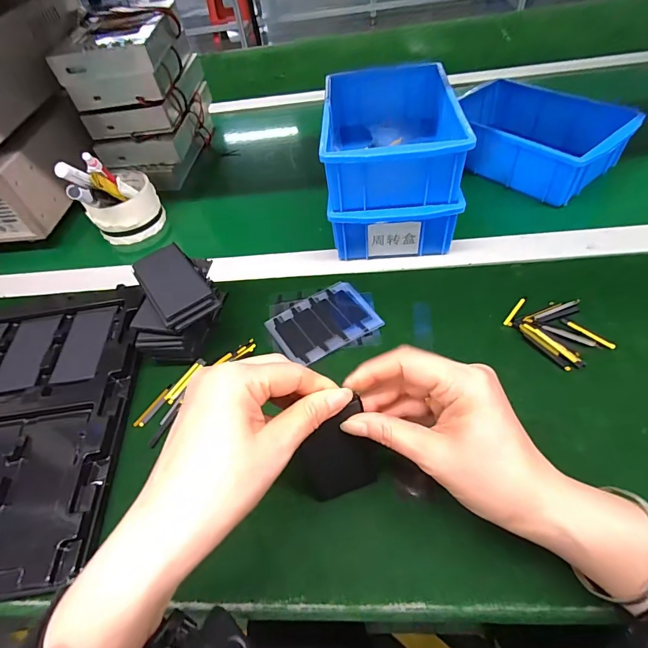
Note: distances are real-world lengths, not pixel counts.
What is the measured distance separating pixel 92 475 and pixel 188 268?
0.609ft

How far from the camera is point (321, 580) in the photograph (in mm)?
260

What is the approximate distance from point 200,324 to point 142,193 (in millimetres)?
222

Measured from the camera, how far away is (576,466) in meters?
0.279

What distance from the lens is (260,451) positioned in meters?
0.189

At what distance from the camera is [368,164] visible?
1.148 feet

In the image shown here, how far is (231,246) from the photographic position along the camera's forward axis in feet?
2.503

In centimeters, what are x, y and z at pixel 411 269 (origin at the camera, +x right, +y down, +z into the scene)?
(9.5, -5.9, 42.4)

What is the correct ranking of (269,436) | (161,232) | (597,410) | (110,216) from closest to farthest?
(269,436)
(597,410)
(110,216)
(161,232)

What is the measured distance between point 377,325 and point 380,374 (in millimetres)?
148

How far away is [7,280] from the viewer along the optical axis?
1.581 ft

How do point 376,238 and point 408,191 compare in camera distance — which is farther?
point 376,238

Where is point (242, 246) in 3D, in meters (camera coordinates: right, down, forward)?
(-0.161, -0.153, 0.773)

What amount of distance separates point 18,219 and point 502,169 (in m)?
0.617

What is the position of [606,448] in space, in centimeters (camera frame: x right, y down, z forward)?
(20.8, 9.2, 28.7)

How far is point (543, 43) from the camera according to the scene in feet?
2.562

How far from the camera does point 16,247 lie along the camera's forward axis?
54.1 cm

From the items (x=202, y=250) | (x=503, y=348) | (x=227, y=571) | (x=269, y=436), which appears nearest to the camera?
(x=269, y=436)

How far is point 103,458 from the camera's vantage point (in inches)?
12.30

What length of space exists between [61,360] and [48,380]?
22 mm

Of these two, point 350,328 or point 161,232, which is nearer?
point 350,328

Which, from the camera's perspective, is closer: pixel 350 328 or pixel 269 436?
pixel 269 436

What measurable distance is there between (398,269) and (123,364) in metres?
0.292
